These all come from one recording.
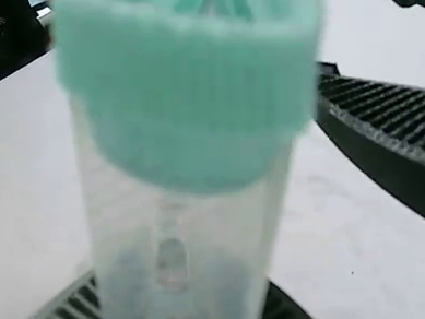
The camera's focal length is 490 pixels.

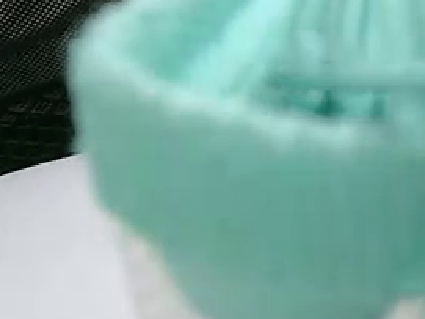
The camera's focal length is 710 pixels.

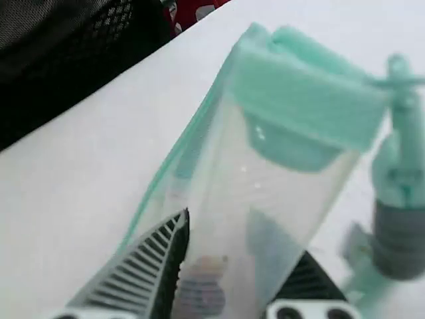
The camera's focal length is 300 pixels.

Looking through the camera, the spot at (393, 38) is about 26 centimetres away.
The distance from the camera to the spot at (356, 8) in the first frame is 40 centimetres.
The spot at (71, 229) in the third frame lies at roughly 23 centimetres from the camera.
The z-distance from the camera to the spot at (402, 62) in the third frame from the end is 35 centimetres.
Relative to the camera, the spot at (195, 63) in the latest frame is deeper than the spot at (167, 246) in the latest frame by 18 centimetres.
